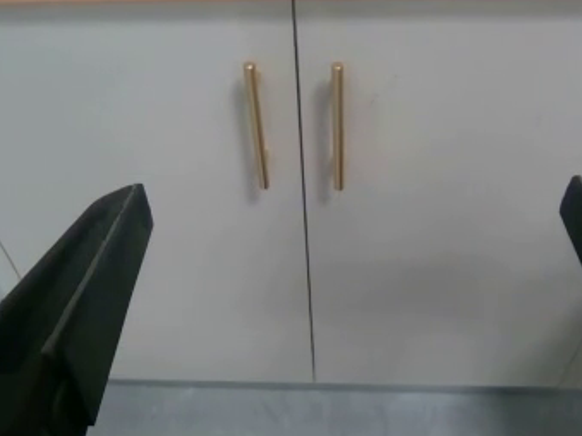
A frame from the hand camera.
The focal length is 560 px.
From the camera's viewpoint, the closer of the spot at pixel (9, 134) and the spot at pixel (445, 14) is the spot at pixel (445, 14).
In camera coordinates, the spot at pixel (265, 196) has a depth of 63.4 centimetres.
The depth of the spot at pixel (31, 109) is 57.2 centimetres.
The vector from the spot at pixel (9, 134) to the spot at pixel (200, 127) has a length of 20.5 centimetres.
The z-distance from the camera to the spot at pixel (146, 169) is 61.7 centimetres.
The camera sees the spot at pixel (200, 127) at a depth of 57.4 centimetres.
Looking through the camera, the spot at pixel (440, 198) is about 62.1 centimetres away.
